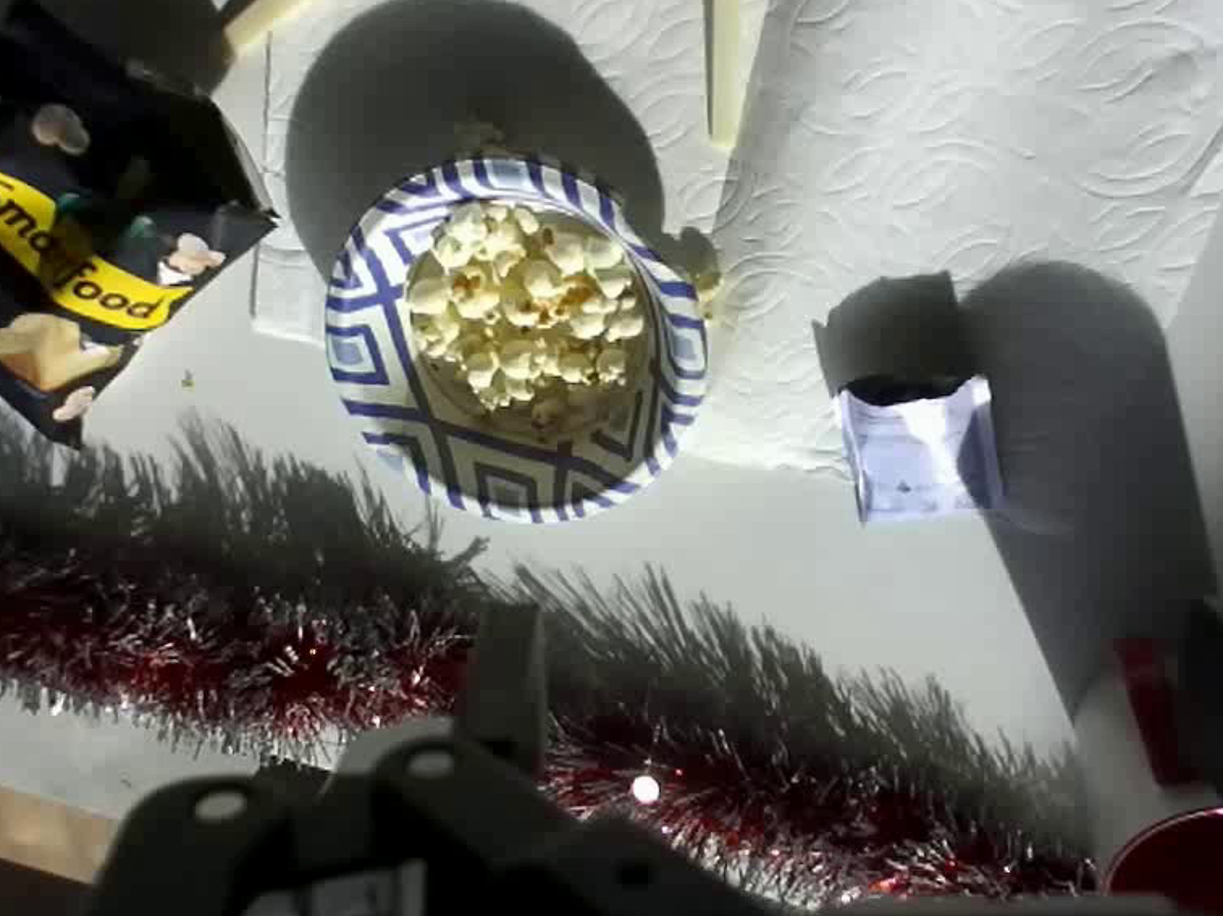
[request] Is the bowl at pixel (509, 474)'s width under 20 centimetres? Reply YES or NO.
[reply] YES
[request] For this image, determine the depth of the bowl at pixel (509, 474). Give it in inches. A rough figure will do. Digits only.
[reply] 20
